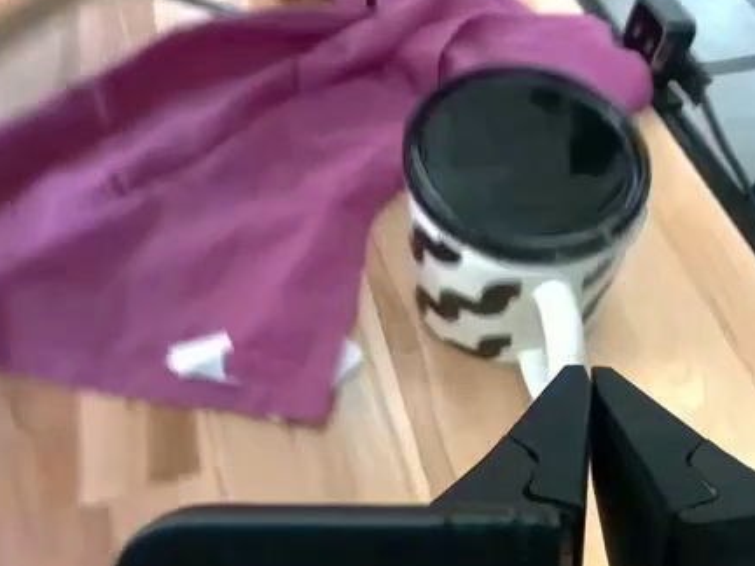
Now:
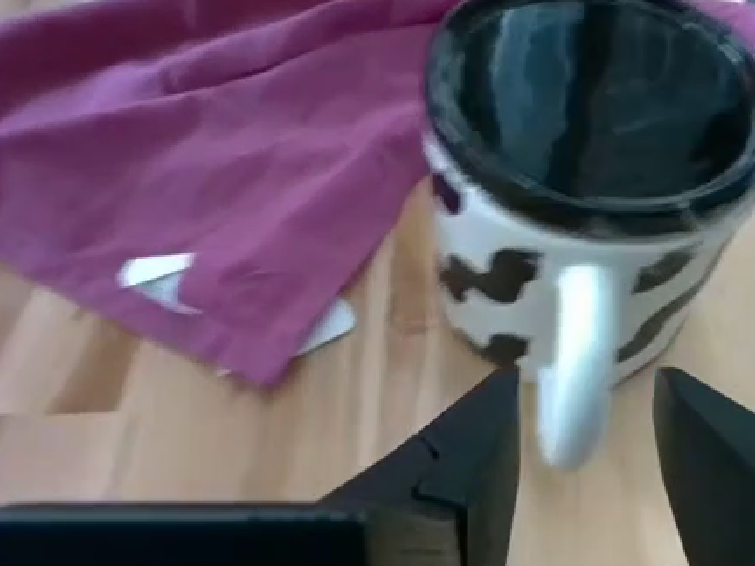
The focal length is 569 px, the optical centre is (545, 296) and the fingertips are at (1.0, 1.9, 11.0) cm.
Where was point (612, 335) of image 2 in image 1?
[577, 324]
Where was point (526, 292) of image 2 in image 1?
[510, 307]
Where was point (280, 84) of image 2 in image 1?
[225, 167]
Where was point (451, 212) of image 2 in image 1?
[448, 264]
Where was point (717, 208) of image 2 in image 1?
[625, 226]
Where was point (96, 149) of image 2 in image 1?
[83, 261]
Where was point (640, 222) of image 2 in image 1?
[582, 249]
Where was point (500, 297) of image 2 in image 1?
[487, 313]
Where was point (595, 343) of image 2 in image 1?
[568, 332]
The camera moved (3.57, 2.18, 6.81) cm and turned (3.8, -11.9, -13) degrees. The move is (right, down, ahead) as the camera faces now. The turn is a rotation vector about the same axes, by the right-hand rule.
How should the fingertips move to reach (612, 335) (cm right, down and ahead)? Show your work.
Match in image 1: (577, 324)
Lens distortion: small
With the camera's turn undone = (577, 324) rotated by (-3.8, 11.9, 13) degrees = (686, 384)
Disparity in x = 686 - 612 = 74 px
Pixels from centre = 686 - 545 = 141 px
Depth = (focal length * move right - pixels from centre * move ahead) / disparity = (569 * 3.57 - 141 * 6.81) / 74 = (2031.33 - 960.21) / 74 = 1071.12 / 74 = 14.5 cm
Right of the camera = (x - centre x) * depth / focal length = (612 - 545) * 14.5 / 569 = 1.7 cm
Down from the camera = (y - centre y) * depth / focal length = (335 - 296) * 14.5 / 569 = 1.0 cm
Offset = (right, down, depth) - fingertips = (1.7, 1.0, 14.5) - (1.0, 1.9, 11.0) = (0.7, -0.9, 3.5) cm
Would closing now pinch that exact spot? no
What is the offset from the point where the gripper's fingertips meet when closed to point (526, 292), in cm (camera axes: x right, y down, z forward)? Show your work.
Match in image 1: (510, 307)
Lens distortion: small
With the camera's turn undone = (510, 307) rotated by (-3.8, 11.9, 13) degrees = (622, 350)
Disparity in x = 622 - 526 = 96 px
Pixels from centre = 622 - 545 = 77 px
Depth = (focal length * move right - pixels from centre * move ahead) / disparity = (569 * 3.57 - 77 * 6.81) / 96 = (2031.33 - 524.37) / 96 = 1506.96 / 96 = 15.7 cm
Right of the camera = (x - centre x) * depth / focal length = (526 - 545) * 15.7 / 569 = -0.5 cm
Down from the camera = (y - centre y) * depth / focal length = (292 - 296) * 15.7 / 569 = -0.1 cm
Offset = (right, down, depth) - fingertips = (-0.5, -0.1, 15.7) - (1.0, 1.9, 11.0) = (-1.5, -2.0, 4.7) cm
Would closing now pinch that exact spot? no
